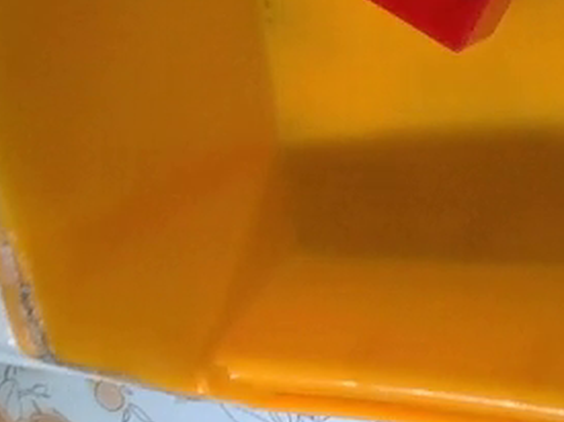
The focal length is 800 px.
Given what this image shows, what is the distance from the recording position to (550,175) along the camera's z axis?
0.16 m

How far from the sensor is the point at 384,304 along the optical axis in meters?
0.16

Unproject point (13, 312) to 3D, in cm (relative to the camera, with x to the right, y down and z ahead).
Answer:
(-4.4, 1.7, 13.1)

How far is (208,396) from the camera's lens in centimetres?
16.3

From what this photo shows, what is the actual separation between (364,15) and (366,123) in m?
0.02

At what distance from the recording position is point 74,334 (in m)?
0.13

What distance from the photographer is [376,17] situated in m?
0.16

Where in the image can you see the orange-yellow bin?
(136,109)

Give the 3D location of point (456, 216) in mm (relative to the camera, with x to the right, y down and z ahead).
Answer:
(37, 1, 170)

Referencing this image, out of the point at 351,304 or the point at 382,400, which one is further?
the point at 351,304

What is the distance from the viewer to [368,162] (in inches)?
6.91

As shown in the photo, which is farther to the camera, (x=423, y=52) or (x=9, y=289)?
(x=423, y=52)

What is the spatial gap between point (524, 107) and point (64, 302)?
93 mm

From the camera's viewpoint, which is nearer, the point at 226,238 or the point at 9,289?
the point at 9,289

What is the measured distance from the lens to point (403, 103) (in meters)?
0.17

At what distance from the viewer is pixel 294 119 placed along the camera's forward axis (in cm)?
17.9

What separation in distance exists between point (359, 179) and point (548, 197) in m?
0.04

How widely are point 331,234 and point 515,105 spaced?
0.169 ft
